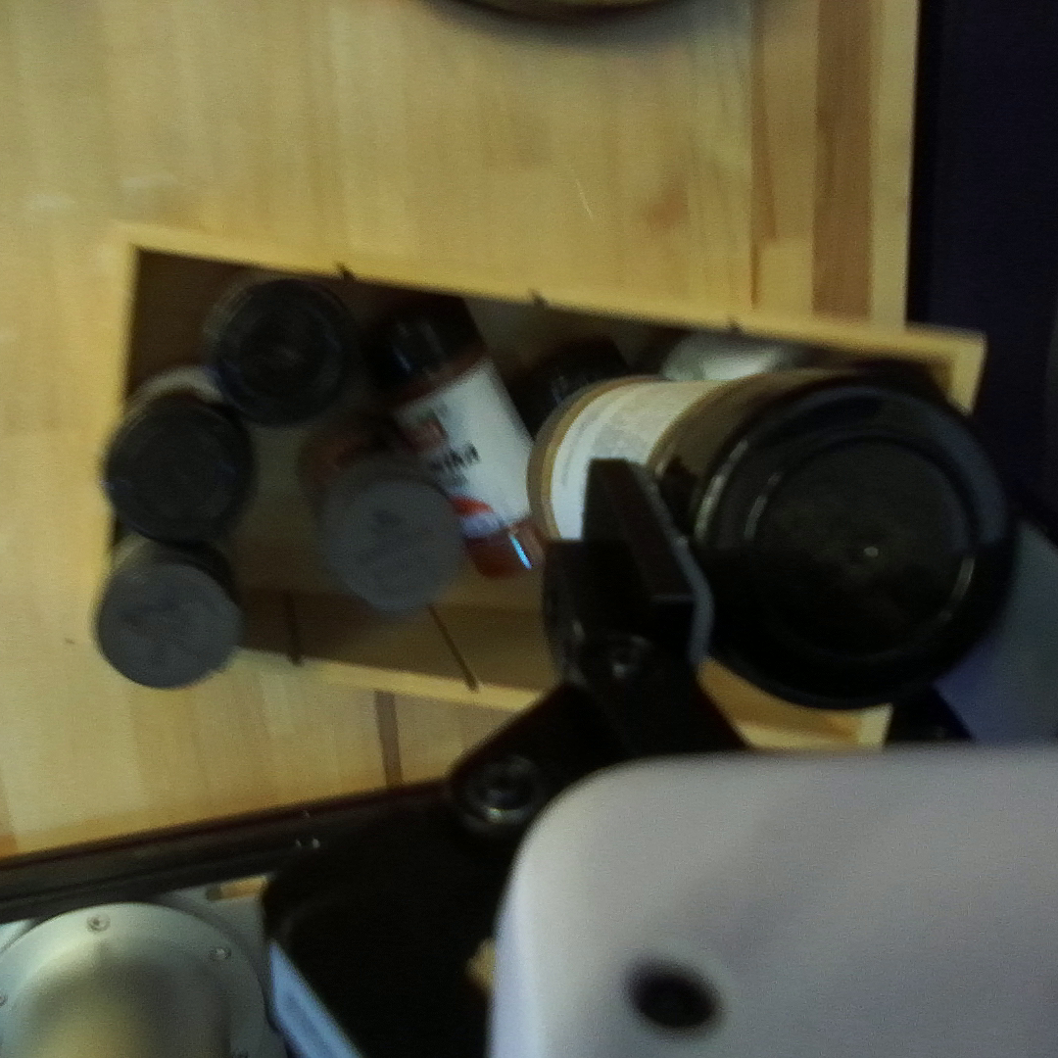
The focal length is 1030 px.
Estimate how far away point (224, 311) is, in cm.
28.8
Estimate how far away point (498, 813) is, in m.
0.11
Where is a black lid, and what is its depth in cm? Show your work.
Pixel: (279, 358)
Edges: (208, 352), (357, 352)
Size in the image = 357 - 208 = 149 px
Physical size: about 4.2 cm
Depth = focal length * physical size / size in the image = 1030 * 4.2 / 149 = 29.0 cm
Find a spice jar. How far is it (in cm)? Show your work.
Pixel: (436, 372)
Edges: (403, 309), (531, 566)
Size in the image = sqrt((531 - 403)^2 + (566 - 309)^2) = 287 px
Physical size: about 11.1 cm
Depth = focal length * physical size / size in the image = 1030 * 11.1 / 287 = 39.8 cm
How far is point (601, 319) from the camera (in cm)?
41.6
